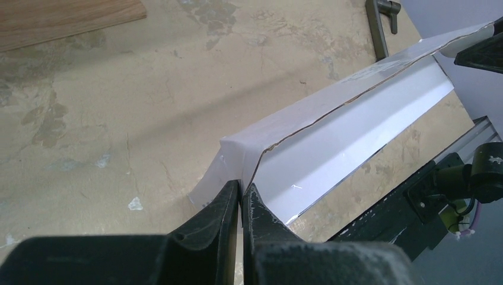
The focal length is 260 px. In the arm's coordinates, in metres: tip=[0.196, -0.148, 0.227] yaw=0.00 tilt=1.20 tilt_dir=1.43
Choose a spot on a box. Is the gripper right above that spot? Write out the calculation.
Box: at (299, 151)
Spot straight below the gripper: (193, 212)
Offset right in the picture ≈ 0.044 m
Offset up in the picture ≈ 0.029 m
Picture right, in the arm's axes = (cos(yaw), sin(yaw)) = (cos(0.00), sin(0.00)) = (1.000, 0.000)
Picture up, in the arm's axes = (-sin(yaw), cos(yaw)) = (0.000, 1.000)
Move = offset right × picture right + offset up × picture up = 0.044 × (1.000, 0.000) + 0.029 × (0.000, 1.000) = (0.044, 0.029) m
Target = tip + move = (0.196, -0.148) + (0.044, 0.029) = (0.240, -0.119) m
Distance to move = √(0.044² + 0.029²) = 0.053 m
Lined up (within 0.02 m)? 0.053 ≥ 0.02, so no
